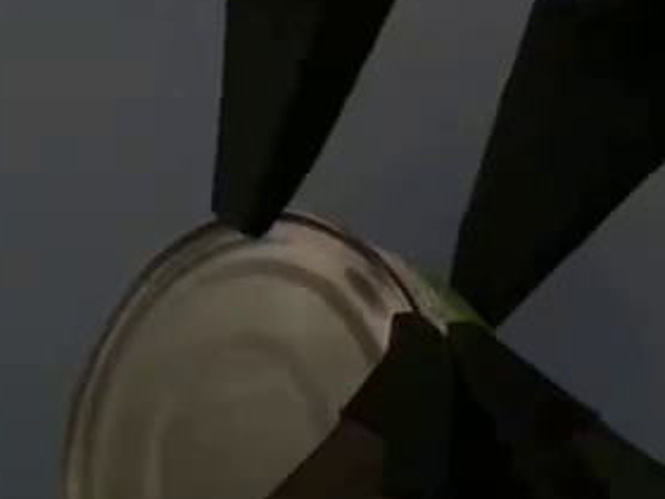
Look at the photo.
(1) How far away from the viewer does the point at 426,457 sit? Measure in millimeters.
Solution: Looks like 67 millimeters.
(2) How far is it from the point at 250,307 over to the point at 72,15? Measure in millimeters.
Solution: It's about 180 millimeters.
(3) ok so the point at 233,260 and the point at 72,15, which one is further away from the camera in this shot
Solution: It would be the point at 72,15.
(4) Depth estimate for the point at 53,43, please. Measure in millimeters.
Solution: The point at 53,43 sits about 265 millimeters away.
